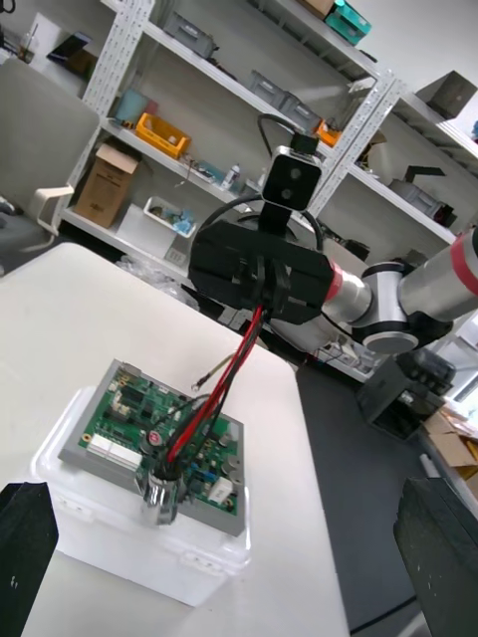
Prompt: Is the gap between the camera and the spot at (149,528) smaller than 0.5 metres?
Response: yes

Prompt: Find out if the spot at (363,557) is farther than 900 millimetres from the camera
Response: yes

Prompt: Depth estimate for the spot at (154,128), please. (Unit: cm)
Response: ~257.5 centimetres

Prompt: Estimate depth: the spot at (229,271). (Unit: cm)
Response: ~32.8 centimetres

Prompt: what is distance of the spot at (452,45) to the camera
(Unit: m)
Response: ~2.452 metres

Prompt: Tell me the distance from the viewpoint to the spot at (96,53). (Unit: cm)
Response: ~240.3 centimetres

